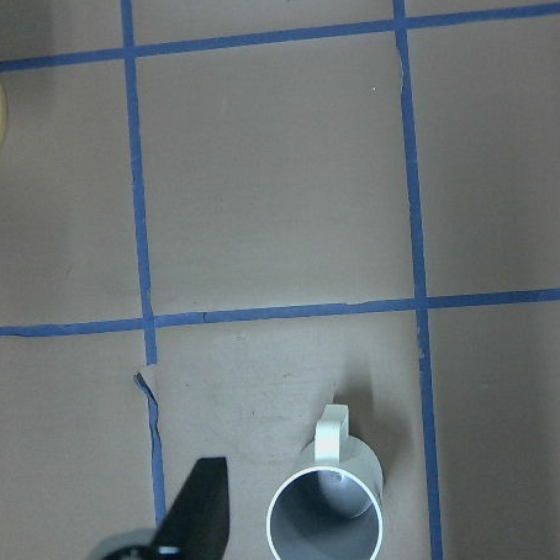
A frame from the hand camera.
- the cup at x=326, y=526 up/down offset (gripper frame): down 19.0 cm
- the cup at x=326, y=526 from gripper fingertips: 34.9 cm
